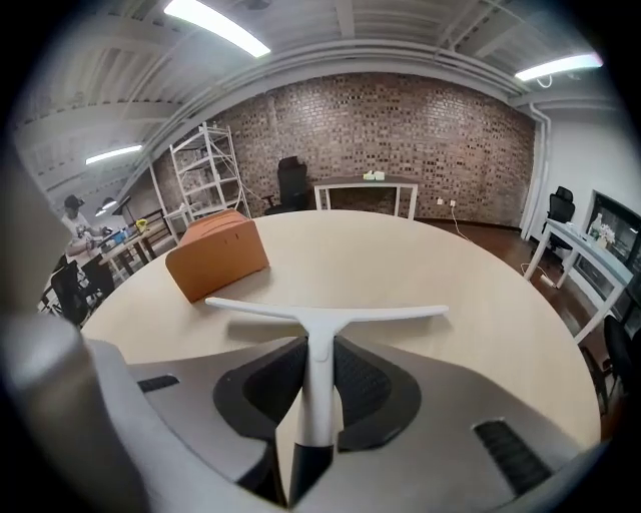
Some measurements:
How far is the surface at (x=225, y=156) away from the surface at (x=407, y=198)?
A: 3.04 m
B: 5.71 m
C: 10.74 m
A
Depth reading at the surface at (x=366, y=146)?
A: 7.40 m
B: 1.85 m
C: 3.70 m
B
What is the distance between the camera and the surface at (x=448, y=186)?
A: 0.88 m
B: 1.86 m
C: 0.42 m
B
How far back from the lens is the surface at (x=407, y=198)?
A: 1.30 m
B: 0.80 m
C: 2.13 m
C
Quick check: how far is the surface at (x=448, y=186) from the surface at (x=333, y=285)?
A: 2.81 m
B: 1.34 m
A
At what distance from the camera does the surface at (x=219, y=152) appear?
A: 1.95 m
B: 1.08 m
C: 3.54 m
A
